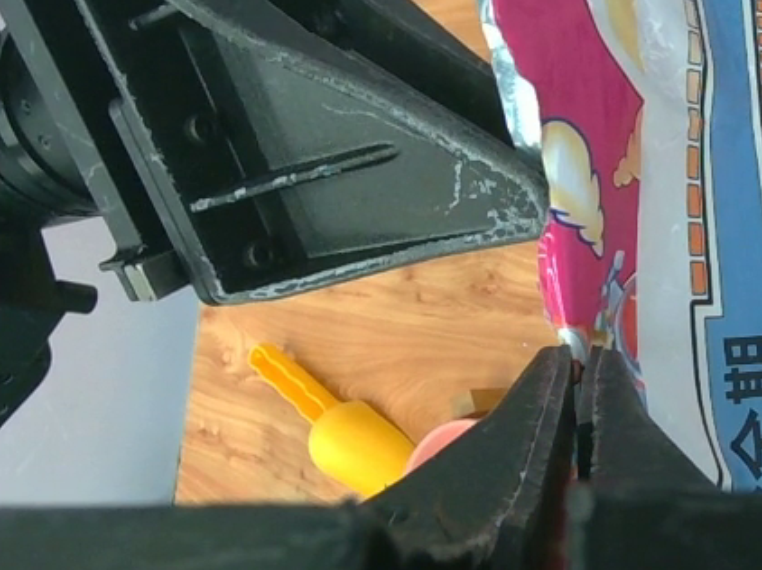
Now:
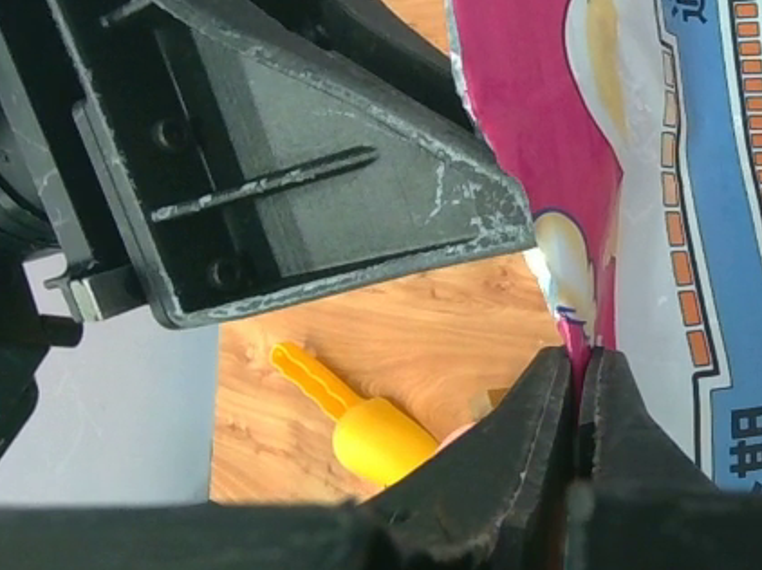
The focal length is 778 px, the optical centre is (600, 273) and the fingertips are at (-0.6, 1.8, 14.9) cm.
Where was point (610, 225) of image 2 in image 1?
[630, 149]
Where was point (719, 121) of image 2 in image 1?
[737, 68]
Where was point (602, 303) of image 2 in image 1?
[620, 223]
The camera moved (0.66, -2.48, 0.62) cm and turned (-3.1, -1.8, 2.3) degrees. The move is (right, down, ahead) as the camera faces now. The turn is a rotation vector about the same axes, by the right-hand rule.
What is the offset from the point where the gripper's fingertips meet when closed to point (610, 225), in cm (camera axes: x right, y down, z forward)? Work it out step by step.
Same point in image 1: (630, 149)
Lens distortion: small
Without the rotation = (630, 149) rotated by (3.1, 1.8, -2.3) degrees = (649, 104)
Disparity in y = 104 - 225 = -121 px
Pixels from centre = 104 - 273 = -169 px
Depth = (focal length · move down - pixels from centre · move ahead) / disparity = (778 · (-2.48) - (-169) · 0.62) / (-121) = (-1929.44 - (-104.78)) / (-121) = -1824.66 / (-121) = 15.1 cm
Right of the camera = (x - centre x) · depth / focal length = (610 - 600) · 15.1 / 778 = 0.2 cm
Down from the camera = (y - centre y) · depth / focal length = (225 - 273) · 15.1 / 778 = -0.9 cm
From the fingertips = (right, down, depth) - fingertips = (0.2, -0.9, 15.1) - (-0.6, 1.8, 14.9) = (0.8, -2.7, 0.2) cm
Between the fingers? no
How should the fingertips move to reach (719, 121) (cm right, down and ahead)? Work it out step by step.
Same point in image 1: (737, 68)
Lens distortion: small
Without the rotation = (737, 68) rotated by (3.1, 1.8, -2.3) degrees = (755, 15)
Disparity in y = 15 - 121 = -106 px
Pixels from centre = 15 - 273 = -258 px
Depth = (focal length · move down - pixels from centre · move ahead) / disparity = (778 · (-2.48) - (-258) · 0.62) / (-106) = (-1929.44 - (-159.96)) / (-106) = -1769.48 / (-106) = 16.7 cm
Right of the camera = (x - centre x) · depth / focal length = (719 - 600) · 16.7 / 778 = 2.6 cm
Down from the camera = (y - centre y) · depth / focal length = (121 - 273) · 16.7 / 778 = -3.3 cm
From the fingertips = (right, down, depth) - fingertips = (2.6, -3.3, 16.7) - (-0.6, 1.8, 14.9) = (3.2, -5.1, 1.8) cm
Between the fingers? no
